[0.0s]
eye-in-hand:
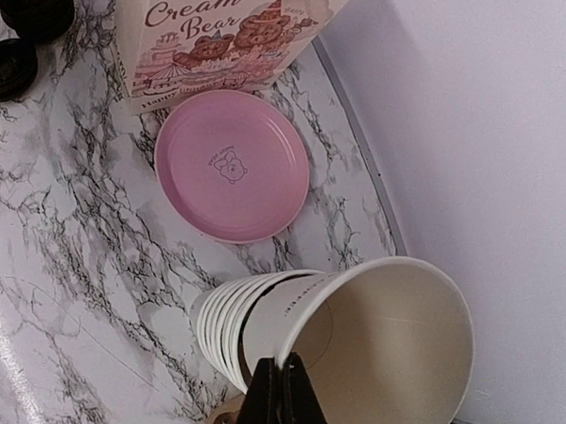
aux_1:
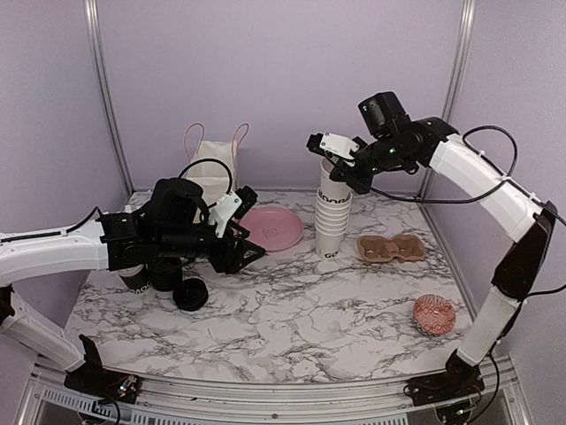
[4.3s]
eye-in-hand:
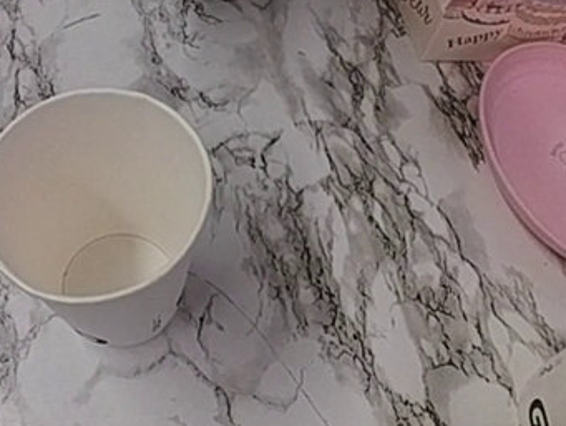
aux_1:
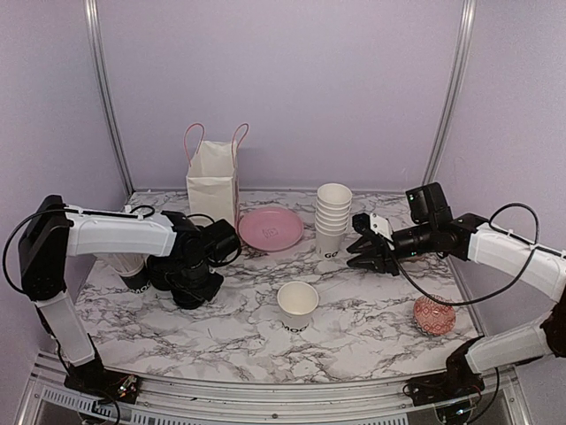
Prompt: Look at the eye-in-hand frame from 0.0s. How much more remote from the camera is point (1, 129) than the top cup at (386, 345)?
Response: 13.0 cm

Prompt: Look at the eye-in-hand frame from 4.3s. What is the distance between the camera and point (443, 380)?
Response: 29.4 cm

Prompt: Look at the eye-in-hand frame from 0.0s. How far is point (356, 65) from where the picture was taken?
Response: 50.6 cm

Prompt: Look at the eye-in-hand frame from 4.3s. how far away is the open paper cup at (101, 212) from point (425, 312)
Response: 18.4 cm

